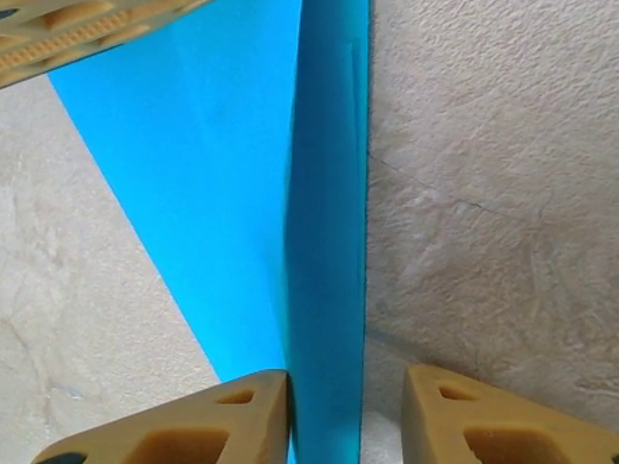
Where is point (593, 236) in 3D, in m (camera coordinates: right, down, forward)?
(0.039, 0.001, 0.072)

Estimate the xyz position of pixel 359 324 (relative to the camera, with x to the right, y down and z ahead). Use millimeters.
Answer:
(9, 16, 98)

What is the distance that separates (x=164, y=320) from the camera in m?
0.137

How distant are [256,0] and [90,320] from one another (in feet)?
0.343

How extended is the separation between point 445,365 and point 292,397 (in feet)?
0.086

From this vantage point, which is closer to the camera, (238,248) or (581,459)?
(581,459)

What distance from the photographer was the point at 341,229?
96 mm

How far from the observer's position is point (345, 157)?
93 mm

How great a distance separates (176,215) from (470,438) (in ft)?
0.260

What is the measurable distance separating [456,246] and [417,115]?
2.2 centimetres

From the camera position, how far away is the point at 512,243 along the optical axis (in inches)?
3.13

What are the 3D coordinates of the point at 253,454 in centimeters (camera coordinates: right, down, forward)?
(-0.6, 2.6, 6.7)

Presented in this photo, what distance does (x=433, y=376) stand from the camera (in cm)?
8.6

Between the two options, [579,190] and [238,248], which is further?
[238,248]

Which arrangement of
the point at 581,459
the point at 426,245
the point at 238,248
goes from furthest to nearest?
the point at 238,248, the point at 426,245, the point at 581,459

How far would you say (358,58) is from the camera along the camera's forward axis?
88 millimetres

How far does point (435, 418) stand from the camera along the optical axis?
0.074 m

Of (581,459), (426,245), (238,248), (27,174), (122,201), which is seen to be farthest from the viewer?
(27,174)

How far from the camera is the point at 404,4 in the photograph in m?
0.083

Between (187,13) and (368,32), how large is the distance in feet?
0.122

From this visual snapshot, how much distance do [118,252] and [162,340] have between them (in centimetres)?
2.6

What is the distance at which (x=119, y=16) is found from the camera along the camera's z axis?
0.265ft

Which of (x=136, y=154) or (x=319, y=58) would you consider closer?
(x=319, y=58)
